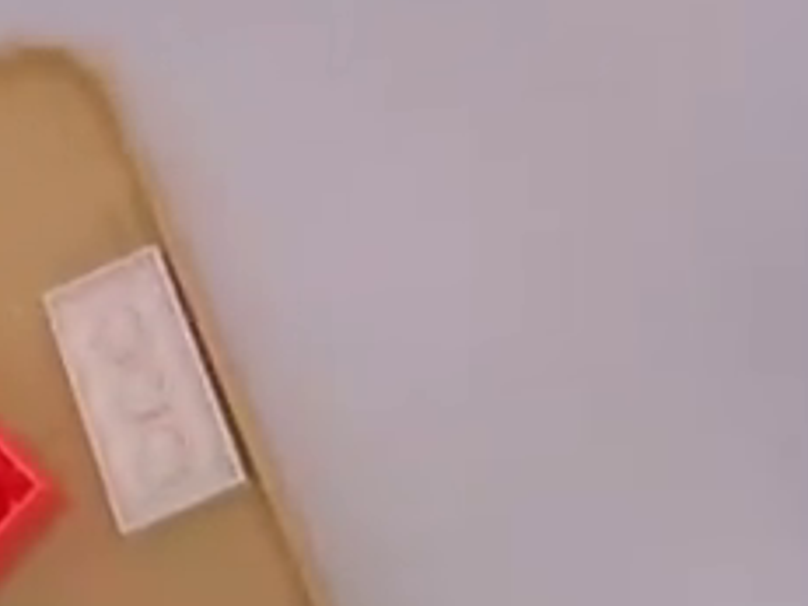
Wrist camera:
Q1. Based on the image, is the white block at (152, 411) more than 20 mm across?
A1. Yep

Q2. Holding the camera still, in which sideways direction must the white block at (152, 411) be moved to be centred in the image?
A2. Right

